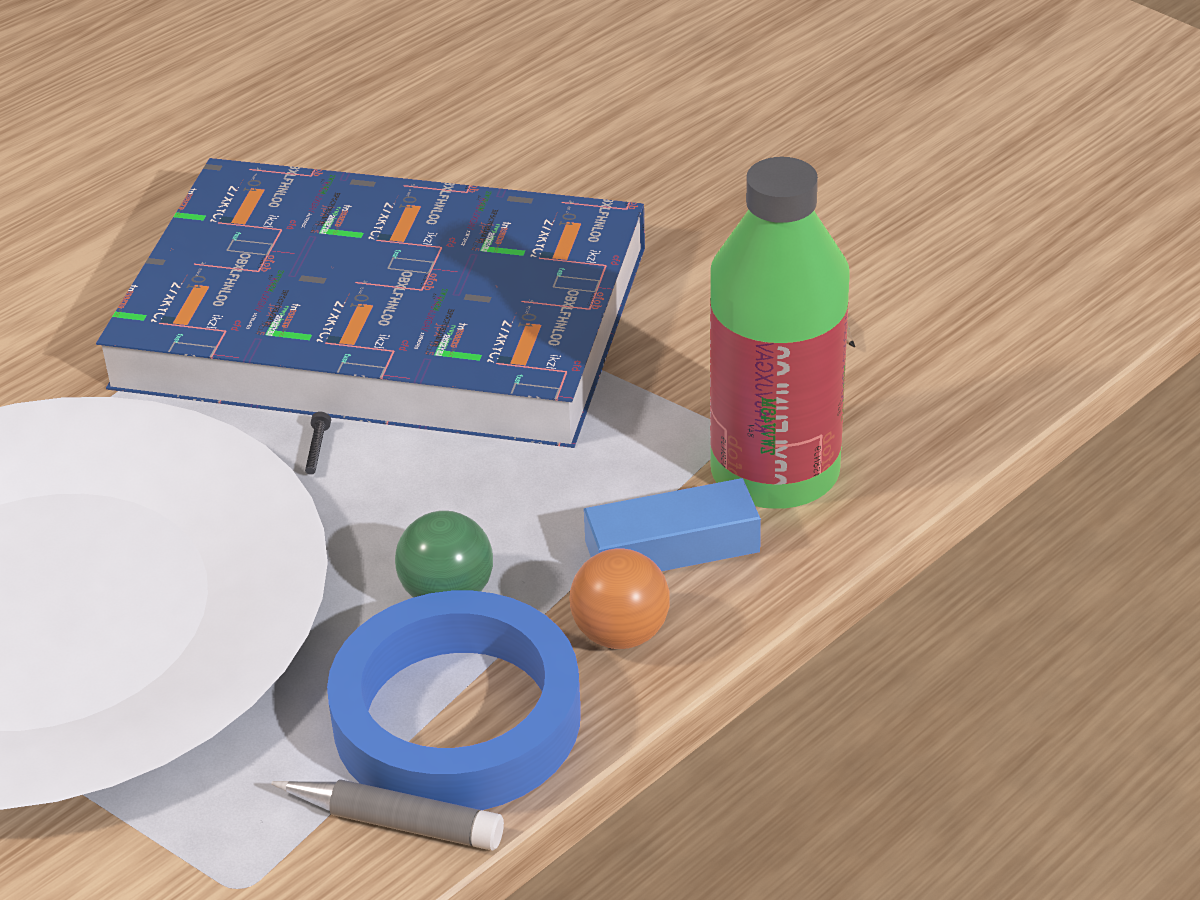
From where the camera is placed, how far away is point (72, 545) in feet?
3.515

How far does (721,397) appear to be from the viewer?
1057 mm

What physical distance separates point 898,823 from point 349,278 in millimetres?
1109

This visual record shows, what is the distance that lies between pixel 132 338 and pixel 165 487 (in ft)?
0.298

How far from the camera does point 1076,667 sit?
226.0 cm

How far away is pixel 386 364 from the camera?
112.3cm

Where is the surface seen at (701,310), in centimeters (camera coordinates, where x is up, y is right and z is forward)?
(7.0, 5.1, 119.5)

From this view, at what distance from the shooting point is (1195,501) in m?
2.431

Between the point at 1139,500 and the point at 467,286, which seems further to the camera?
the point at 1139,500

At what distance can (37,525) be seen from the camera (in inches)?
42.61

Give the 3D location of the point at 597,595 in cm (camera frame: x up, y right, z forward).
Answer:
(-6.1, -0.1, 99.1)

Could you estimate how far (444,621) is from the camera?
39.58 inches

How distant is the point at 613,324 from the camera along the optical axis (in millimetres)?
1186

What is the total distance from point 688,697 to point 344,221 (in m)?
0.353

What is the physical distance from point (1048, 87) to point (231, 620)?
590mm

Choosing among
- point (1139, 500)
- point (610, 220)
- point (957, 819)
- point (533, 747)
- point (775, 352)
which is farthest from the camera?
point (1139, 500)

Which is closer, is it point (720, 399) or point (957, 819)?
point (720, 399)

